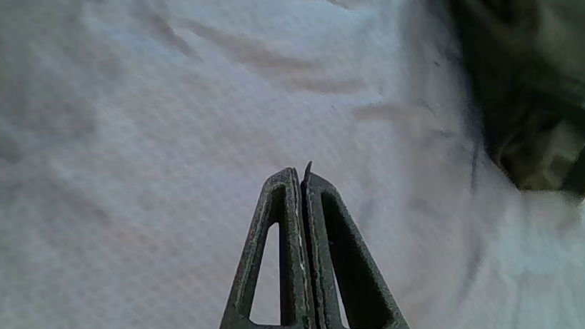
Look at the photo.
[request] What is the distance between the camera and the spot at pixel x=105, y=70?
[reply] 247 millimeters
[request] What is the distance between the camera and the garment at x=528, y=45?
[reply] 398 millimeters
[request] What is the distance between the camera and the spot at pixel x=460, y=112?
[reply] 388 millimeters
[request] What is the distance between the camera and the spot at pixel x=173, y=93?
[reply] 263 millimeters
[request] What is the distance between the camera and the spot at pixel x=208, y=69?
[reply] 275 millimeters
